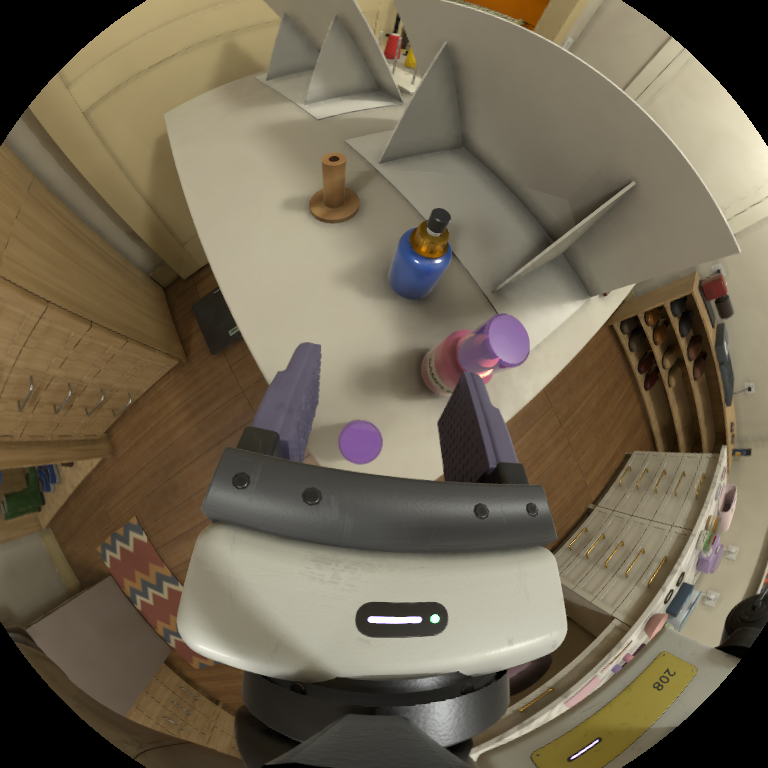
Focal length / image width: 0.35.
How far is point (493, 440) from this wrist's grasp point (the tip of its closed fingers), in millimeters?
58

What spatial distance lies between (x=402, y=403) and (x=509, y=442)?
0.590 feet

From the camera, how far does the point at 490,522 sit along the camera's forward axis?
6.1 cm

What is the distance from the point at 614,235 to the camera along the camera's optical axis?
18.6 cm

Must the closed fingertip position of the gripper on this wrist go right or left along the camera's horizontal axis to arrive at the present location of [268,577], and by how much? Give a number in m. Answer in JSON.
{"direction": "left", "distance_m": 0.024}

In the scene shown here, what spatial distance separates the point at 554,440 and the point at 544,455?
4.00 inches

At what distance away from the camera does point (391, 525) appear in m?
0.057

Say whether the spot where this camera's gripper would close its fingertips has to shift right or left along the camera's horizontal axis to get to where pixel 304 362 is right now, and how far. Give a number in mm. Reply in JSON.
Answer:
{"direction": "left", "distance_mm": 32}

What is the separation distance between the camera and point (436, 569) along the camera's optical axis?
0.050 meters

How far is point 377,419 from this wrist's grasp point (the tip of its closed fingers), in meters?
0.138

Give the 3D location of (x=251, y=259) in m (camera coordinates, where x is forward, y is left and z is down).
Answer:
(0.267, 0.154, -0.144)

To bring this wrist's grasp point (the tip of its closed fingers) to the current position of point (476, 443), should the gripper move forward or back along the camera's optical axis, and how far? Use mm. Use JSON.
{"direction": "back", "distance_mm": 35}

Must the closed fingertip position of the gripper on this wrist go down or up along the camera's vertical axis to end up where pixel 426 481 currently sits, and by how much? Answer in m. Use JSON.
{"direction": "down", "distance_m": 0.024}

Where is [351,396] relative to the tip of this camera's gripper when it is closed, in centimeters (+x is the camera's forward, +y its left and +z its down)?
(13.3, 3.3, 1.0)

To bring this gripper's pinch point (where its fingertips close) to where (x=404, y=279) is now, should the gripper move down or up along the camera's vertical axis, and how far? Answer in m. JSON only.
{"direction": "up", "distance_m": 0.102}

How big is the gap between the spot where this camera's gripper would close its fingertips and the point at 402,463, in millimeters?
154

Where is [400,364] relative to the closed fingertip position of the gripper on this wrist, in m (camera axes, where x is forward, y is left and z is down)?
(0.143, -0.016, -0.022)

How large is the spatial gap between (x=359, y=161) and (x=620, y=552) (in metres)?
1.652

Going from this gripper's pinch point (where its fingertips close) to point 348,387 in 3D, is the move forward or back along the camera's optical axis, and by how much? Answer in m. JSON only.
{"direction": "forward", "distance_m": 0.134}

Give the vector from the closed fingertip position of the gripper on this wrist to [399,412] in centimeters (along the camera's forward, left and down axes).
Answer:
(13.7, -1.4, 2.6)
